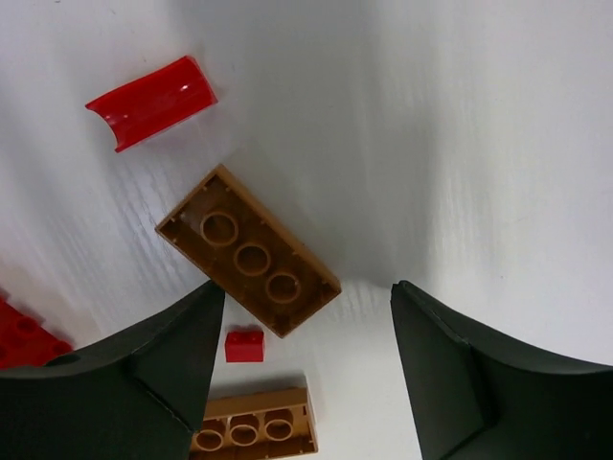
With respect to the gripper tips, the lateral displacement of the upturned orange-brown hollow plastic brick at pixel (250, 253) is 2.1 centimeters left.
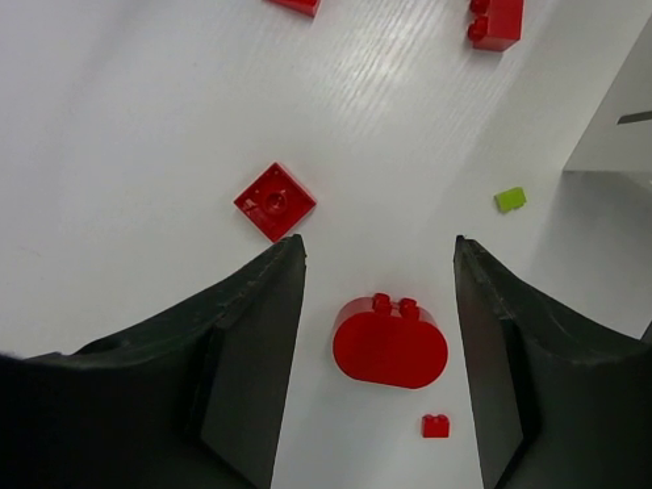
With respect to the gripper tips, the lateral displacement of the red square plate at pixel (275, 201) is 6.1 centimeters left.
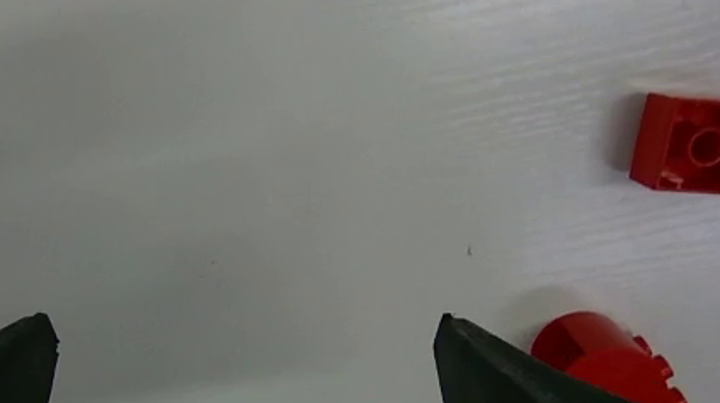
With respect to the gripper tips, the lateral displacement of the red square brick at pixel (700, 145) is 15.2 centimeters right.
